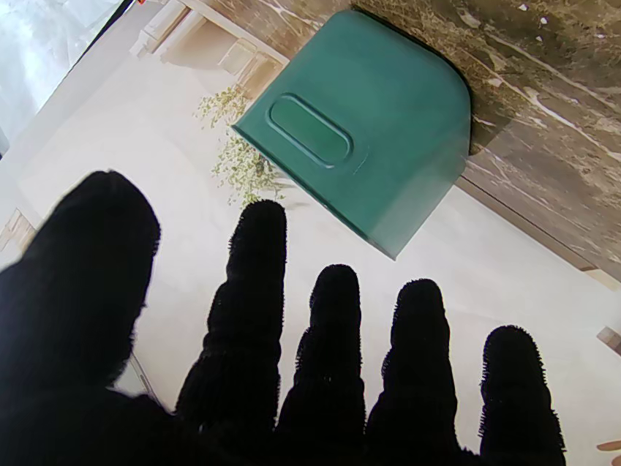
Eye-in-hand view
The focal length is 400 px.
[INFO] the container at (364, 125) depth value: 0.31 meters
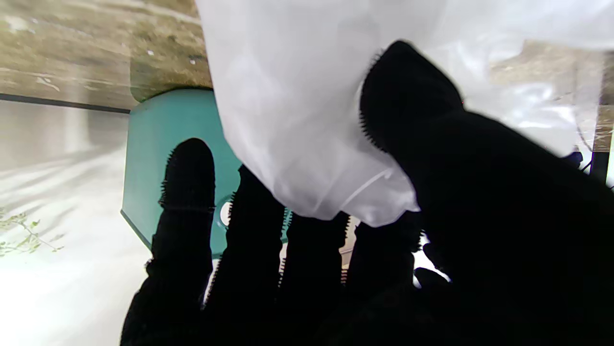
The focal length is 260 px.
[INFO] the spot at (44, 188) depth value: 0.42 meters
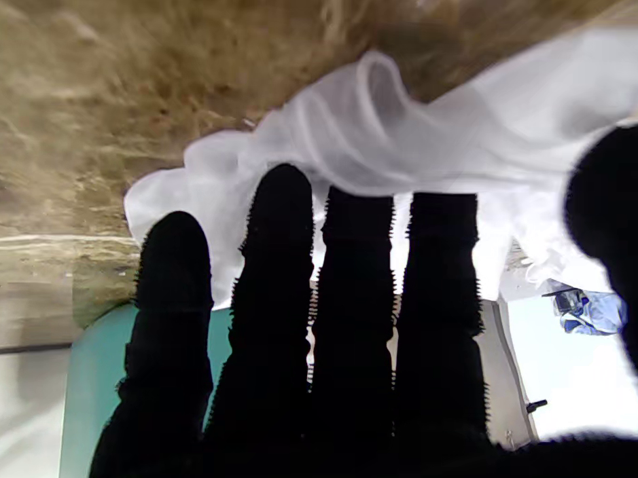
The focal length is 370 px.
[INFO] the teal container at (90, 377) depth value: 0.28 meters
